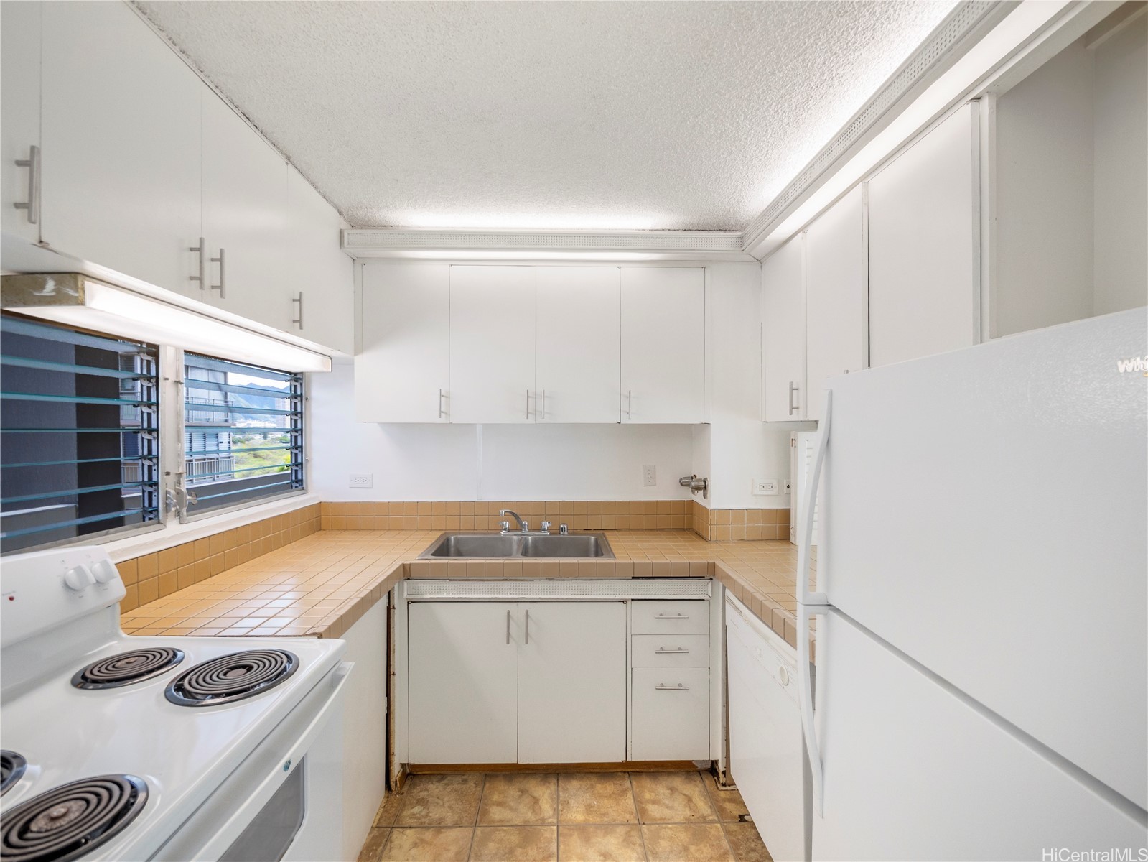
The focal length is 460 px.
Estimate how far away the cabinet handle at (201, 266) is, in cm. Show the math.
Edge pixels: (199, 237), (199, 289)
Physical span ≈ 14.6 cm
Apparent span = 289 - 237 = 52 px
Distance = focal length × physical span / apparent span = 460 × 14.6 / 52 = 129.2 cm
